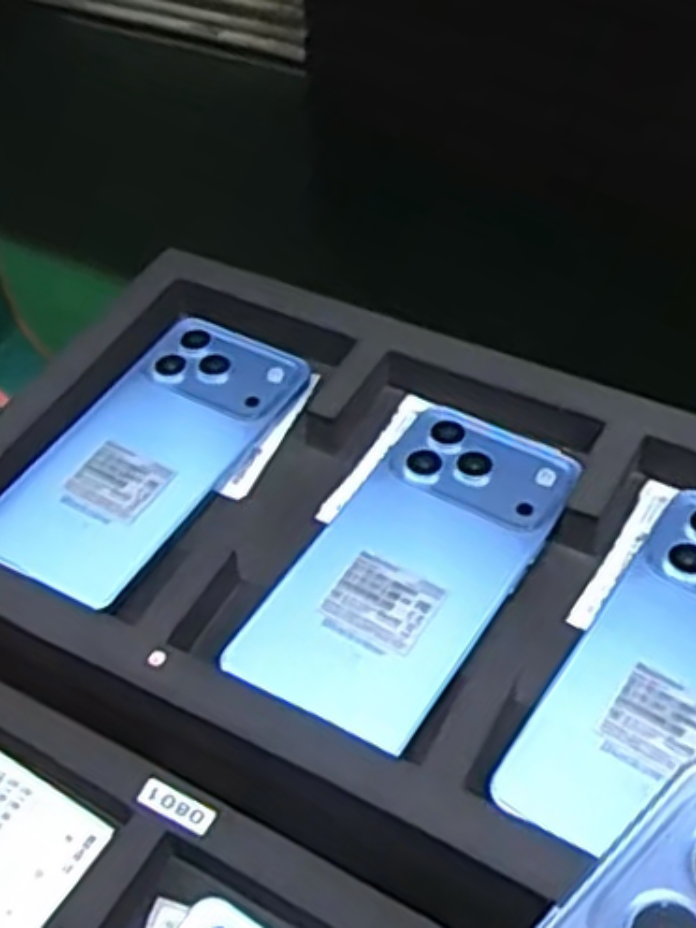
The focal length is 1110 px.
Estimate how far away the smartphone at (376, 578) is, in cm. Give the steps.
Edge pixels: (502, 428), (307, 713)
Actual size across the line of sight ≈ 13.6 cm
Apparent size = √((502 − 307)² + (713 − 428)²) = 345 px
Distance = focal length × actual size ÷ apparent size = 1110 × 13.6 ÷ 345 = 43.8 cm
